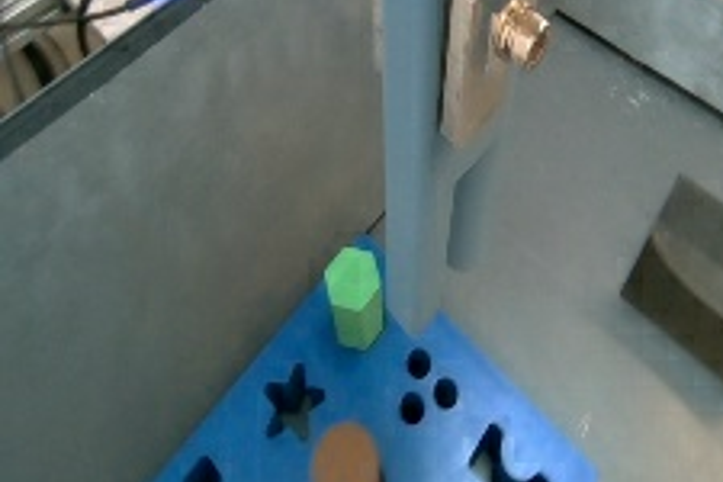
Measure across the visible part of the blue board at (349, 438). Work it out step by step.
True size ≈ 26.5 cm
Endpoints: (191, 438), (563, 438)
Size in the image = 563 - 191 = 372 px
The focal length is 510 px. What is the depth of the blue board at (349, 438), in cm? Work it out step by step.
Depth = focal length * true size / size in the image = 510 * 26.5 / 372 = 36.3 cm
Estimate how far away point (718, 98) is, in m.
0.553
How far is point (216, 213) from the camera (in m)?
0.410
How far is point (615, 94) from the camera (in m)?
0.580
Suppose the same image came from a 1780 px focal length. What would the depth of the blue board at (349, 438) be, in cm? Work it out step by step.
Depth = focal length * true size / size in the image = 1780 * 26.5 / 372 = 126.8 cm
